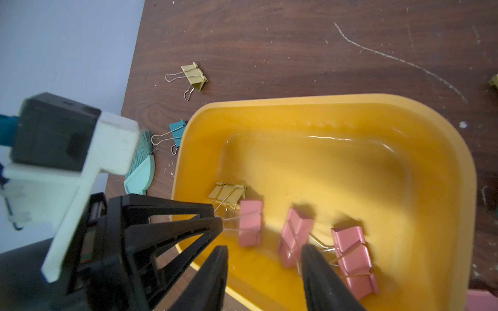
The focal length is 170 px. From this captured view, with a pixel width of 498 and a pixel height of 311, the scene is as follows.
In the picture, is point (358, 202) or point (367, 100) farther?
point (358, 202)

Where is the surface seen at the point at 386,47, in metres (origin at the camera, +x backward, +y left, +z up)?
(-0.174, -0.130, 0.102)

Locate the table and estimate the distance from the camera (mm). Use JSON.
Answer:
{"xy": [296, 40], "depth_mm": 227}

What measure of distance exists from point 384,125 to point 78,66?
0.647 metres

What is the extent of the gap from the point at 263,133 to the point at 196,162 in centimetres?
9.6

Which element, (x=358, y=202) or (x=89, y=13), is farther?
(x=89, y=13)

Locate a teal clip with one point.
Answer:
(178, 132)

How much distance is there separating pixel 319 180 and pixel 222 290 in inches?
5.42

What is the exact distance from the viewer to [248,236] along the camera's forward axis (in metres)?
0.212

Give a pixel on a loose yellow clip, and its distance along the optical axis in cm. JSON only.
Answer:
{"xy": [195, 75], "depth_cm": 31.4}

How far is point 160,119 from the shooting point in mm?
376

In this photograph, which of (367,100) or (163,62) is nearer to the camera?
(367,100)

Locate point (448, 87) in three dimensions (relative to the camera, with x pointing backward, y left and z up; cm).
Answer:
(-14.6, -16.2, 5.5)

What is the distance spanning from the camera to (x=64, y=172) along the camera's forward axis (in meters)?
0.090

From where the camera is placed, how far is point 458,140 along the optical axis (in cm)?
9.2

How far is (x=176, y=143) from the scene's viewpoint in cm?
32.8

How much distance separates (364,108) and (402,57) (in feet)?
0.305

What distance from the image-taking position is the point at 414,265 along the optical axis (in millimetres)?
130

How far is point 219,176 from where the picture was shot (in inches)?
10.27

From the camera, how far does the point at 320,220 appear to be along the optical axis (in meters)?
0.182
